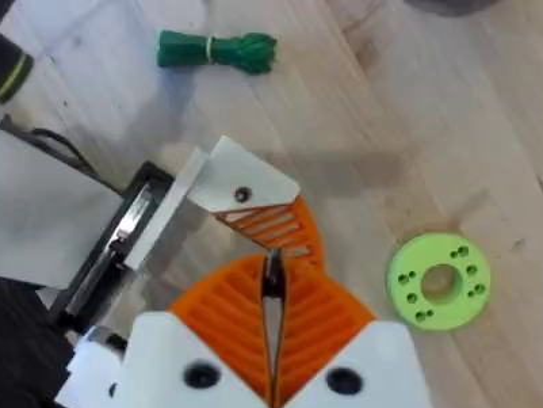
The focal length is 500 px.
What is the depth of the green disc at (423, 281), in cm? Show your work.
True span ≈ 9.0 cm
Edges: (387, 281), (490, 281)
Span in pixels = 490 - 387 = 103 px
Distance from the camera = focal length · true span / span in pixels = 500 · 9.0 / 103 = 43.7 cm
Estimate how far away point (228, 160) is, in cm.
26.9
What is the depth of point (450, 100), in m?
0.43
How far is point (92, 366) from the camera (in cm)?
26.5
